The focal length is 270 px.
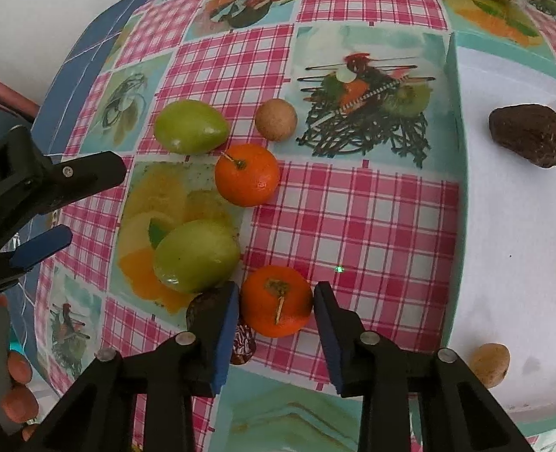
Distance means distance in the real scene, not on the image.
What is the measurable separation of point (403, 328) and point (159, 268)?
136 mm

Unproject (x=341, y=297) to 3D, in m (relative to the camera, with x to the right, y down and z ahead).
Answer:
(0.034, 0.038, 0.137)

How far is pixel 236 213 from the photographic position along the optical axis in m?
0.163

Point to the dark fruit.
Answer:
[196,308]

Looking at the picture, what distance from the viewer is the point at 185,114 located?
0.150 m

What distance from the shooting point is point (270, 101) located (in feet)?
0.479

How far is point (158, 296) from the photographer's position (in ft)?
0.564

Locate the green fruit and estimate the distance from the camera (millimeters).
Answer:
(196,254), 130 millimeters

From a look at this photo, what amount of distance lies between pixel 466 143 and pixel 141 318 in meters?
0.235

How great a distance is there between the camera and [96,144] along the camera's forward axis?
0.230m

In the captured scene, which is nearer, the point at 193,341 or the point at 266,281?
the point at 193,341

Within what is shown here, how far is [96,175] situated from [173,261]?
0.196 feet

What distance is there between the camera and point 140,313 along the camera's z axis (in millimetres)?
175

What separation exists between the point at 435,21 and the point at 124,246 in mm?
312

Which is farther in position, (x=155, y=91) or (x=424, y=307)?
(x=155, y=91)

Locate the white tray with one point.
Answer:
(511,226)

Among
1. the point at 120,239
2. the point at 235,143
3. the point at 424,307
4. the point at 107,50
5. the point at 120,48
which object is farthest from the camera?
the point at 107,50

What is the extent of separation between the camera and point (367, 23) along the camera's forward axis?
5.96 inches

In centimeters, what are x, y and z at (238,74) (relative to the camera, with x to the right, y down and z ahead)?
(-3.1, -11.9, 18.2)

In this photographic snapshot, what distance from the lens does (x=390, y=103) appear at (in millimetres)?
143
